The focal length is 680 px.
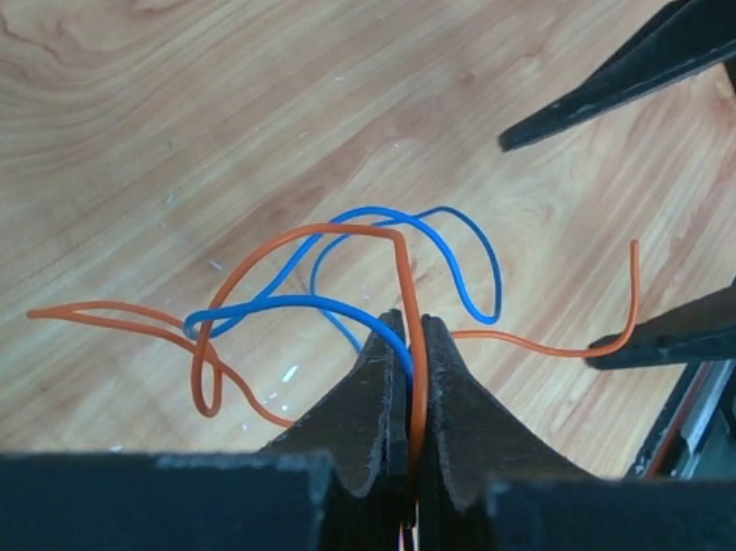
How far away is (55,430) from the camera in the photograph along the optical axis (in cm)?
22.6

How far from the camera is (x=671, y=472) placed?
44.7 centimetres

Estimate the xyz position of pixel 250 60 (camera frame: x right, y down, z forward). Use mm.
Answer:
(-46, -86, 271)

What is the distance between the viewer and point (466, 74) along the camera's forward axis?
0.342 meters

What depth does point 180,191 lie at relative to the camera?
25.3 cm

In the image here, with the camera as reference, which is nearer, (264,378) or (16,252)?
(16,252)

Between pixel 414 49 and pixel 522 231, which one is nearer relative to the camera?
pixel 414 49

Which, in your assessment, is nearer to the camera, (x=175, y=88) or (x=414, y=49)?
(x=175, y=88)

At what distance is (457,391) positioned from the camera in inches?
3.90

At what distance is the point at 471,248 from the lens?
34.1 cm

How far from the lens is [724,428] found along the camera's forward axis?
0.492 meters

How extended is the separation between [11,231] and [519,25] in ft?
0.909

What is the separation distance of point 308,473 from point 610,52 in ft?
1.462

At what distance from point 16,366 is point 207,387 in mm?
64

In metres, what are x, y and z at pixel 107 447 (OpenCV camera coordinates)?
(-0.087, 0.058, 0.236)

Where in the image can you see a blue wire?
(458,239)

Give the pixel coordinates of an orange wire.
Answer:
[261, 252]

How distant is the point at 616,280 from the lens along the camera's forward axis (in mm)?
417

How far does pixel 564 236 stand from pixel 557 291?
3.3 cm
